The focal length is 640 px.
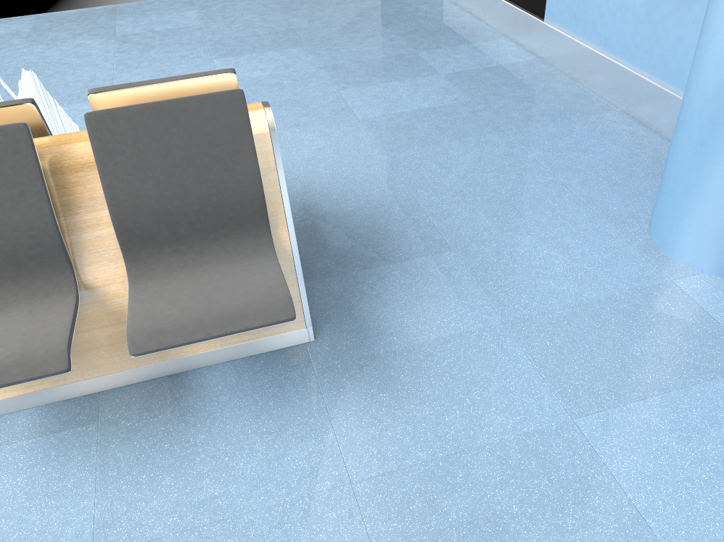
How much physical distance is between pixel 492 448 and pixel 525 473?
0.12 metres

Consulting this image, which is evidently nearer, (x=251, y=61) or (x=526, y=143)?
(x=526, y=143)

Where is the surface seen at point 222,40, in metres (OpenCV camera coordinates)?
(-1.15, -1.90, 5.30)

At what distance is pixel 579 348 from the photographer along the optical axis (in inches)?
90.7

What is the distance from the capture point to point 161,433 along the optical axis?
2092mm

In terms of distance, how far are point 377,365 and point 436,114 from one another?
2.15 meters

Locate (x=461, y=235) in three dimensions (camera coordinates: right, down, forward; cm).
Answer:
(45, -16, 290)

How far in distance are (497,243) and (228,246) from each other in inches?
48.6

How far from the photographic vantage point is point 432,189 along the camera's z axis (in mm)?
3234

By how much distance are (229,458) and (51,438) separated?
2.00 feet

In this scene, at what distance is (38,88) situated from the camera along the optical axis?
10.5 feet

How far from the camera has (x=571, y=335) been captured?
2355 mm

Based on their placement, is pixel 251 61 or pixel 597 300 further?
pixel 251 61

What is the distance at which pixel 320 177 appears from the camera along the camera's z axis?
3388 mm

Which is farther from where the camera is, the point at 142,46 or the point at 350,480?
the point at 142,46

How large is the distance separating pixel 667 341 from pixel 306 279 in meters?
1.40

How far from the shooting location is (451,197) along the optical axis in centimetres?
317

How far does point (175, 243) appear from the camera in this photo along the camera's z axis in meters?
2.14

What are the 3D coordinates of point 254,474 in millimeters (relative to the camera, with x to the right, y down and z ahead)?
(-326, 618, 1948)

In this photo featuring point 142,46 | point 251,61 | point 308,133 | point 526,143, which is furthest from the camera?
point 142,46

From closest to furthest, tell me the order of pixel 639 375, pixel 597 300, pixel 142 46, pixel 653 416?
pixel 653 416
pixel 639 375
pixel 597 300
pixel 142 46

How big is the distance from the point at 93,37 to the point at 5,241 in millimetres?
4232

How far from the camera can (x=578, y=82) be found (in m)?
4.23
